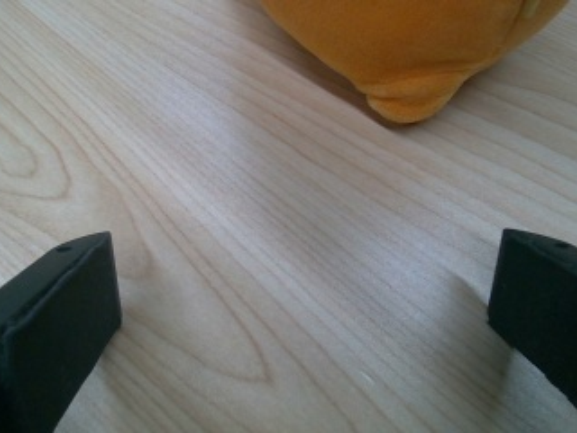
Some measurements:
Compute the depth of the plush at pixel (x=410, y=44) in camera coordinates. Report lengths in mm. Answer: ~100 millimeters
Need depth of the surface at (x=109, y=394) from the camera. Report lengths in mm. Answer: ~87 millimeters
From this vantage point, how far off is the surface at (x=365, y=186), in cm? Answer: ~11.7 centimeters
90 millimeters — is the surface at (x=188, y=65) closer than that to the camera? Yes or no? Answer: No
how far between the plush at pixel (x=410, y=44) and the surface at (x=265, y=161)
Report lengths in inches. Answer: ~2.0 inches
